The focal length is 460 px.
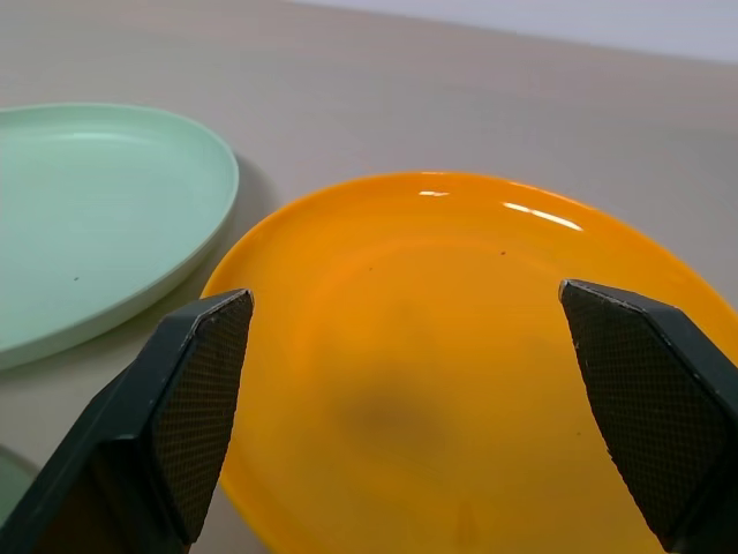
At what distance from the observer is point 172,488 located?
0.063 meters

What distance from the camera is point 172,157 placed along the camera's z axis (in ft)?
0.840

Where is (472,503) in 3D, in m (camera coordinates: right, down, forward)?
(0.032, 0.067, 0.133)

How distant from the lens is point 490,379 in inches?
6.52

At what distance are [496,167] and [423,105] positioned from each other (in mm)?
101

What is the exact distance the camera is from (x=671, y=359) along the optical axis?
0.068 meters

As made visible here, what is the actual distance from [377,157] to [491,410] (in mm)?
178

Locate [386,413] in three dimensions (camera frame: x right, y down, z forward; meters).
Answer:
(0.008, 0.046, 0.153)

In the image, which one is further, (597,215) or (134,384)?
(597,215)

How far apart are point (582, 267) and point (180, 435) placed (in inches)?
7.90

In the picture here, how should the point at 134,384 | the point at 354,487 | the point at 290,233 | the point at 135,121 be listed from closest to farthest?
the point at 134,384 < the point at 354,487 < the point at 290,233 < the point at 135,121

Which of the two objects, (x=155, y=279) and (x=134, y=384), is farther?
(x=155, y=279)

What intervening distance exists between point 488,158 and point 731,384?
25.0 centimetres

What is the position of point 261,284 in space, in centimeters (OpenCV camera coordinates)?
(-4.1, 0.3, 18.3)

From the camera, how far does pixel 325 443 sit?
0.142 metres

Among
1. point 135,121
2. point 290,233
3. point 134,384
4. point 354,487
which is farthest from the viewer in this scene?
point 135,121

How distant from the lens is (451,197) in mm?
241

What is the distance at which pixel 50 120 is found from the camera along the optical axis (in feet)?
0.849

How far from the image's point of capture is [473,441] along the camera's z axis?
0.147 metres

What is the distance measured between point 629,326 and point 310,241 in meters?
0.148

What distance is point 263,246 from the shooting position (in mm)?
191

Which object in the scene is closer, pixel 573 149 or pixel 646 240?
pixel 646 240

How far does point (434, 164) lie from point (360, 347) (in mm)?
152
